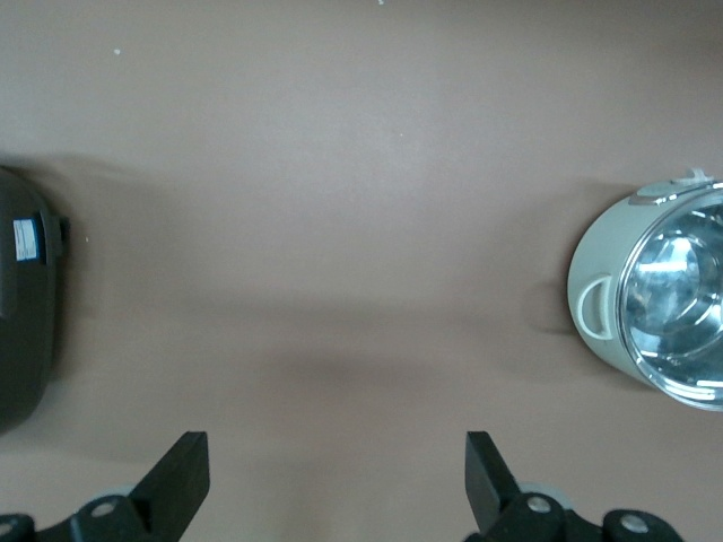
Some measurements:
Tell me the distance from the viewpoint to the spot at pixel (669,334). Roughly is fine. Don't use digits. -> Fifty-three centimetres.
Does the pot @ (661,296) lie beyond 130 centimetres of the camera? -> No.
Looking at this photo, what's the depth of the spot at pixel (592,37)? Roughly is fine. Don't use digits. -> Fifty-four centimetres.
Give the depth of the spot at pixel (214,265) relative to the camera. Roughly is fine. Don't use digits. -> Fifty-nine centimetres.
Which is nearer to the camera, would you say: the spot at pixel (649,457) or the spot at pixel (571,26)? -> The spot at pixel (571,26).
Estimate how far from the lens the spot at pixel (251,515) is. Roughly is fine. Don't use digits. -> Sixty-four centimetres.
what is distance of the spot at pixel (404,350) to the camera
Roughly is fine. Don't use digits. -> Sixty-one centimetres.
